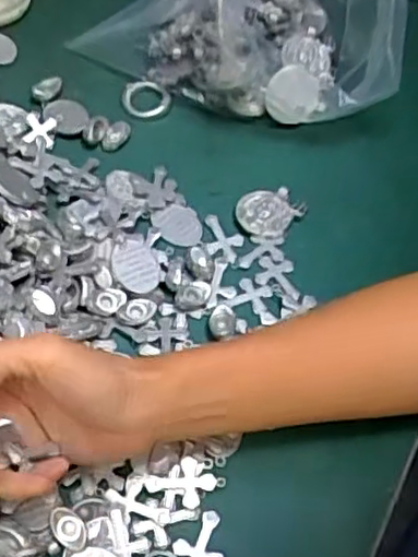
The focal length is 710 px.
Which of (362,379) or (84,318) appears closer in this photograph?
(362,379)

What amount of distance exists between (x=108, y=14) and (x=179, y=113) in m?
0.119

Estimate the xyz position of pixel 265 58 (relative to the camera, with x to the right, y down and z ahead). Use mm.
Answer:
(41, -164, 577)

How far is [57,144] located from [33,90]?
0.058 meters

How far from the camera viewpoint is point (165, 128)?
564 millimetres

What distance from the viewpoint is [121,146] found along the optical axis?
54.7 cm

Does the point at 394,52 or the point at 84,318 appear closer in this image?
the point at 84,318

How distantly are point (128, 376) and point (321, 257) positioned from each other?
0.232 meters

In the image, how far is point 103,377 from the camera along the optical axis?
327mm

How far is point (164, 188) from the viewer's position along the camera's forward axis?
52.4 centimetres

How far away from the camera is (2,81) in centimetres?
58.3

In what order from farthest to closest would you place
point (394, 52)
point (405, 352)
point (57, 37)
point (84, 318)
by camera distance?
point (57, 37)
point (394, 52)
point (84, 318)
point (405, 352)

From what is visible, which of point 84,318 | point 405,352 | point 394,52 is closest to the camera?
point 405,352

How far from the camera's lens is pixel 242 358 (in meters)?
0.363

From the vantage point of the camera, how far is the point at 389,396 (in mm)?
389

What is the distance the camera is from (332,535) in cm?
40.2

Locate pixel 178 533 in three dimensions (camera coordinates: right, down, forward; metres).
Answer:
(-0.017, 0.144, 0.388)

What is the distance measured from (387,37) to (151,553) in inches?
15.42

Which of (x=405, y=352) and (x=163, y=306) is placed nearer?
(x=405, y=352)

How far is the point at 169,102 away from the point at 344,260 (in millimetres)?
184

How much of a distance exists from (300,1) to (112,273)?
0.896 ft

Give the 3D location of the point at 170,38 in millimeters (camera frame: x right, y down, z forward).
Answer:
(-32, -181, 577)

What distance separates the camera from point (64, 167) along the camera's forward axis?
52.1cm
